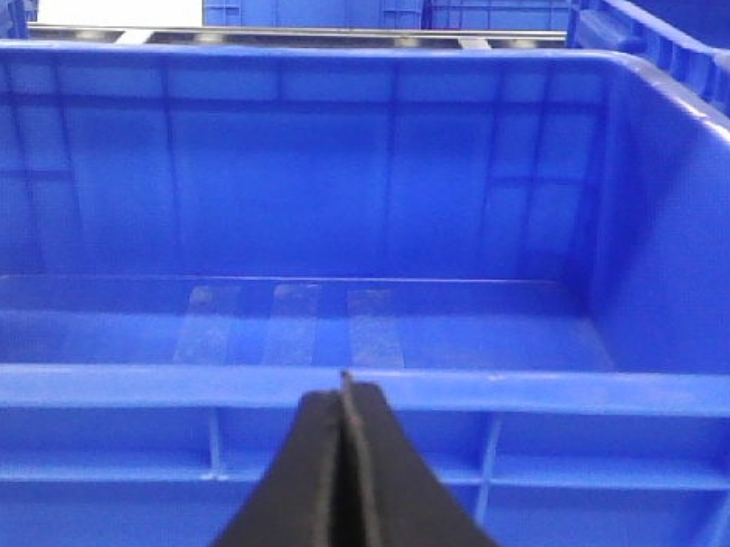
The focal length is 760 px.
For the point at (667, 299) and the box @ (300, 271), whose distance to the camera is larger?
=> Farther: the box @ (300, 271)
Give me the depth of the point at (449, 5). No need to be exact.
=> Estimated at 176 centimetres.
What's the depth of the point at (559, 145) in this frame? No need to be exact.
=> Roughly 48 centimetres from the viewpoint.
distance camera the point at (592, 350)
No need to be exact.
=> The camera is 47 centimetres from the point at (592, 350).
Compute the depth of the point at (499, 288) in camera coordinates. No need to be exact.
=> It's 53 centimetres away.
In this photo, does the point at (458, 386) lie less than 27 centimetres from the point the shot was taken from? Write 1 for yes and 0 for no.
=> 1
